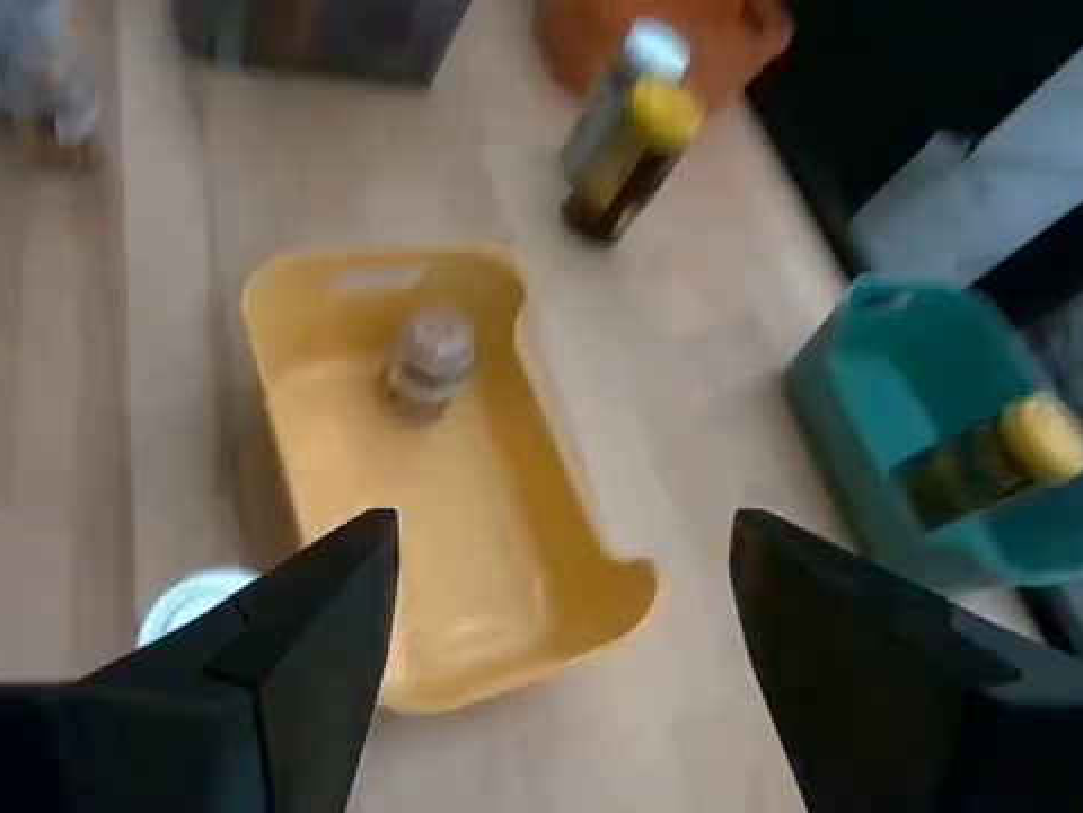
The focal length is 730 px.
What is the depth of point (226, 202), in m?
0.43
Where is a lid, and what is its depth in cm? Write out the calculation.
Position in the image: (1045, 432)
Edges: (1023, 399), (1073, 474)
Span in the image = sqrt((1073 - 1023)^2 + (474 - 399)^2) = 90 px
Real span: about 4.7 cm
Distance from the camera = focal length * real span / span in the image = 730 * 4.7 / 90 = 38.1 cm
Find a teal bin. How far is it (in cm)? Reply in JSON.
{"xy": [910, 369], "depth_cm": 54.3}
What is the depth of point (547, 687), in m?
0.35
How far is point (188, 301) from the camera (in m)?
0.39
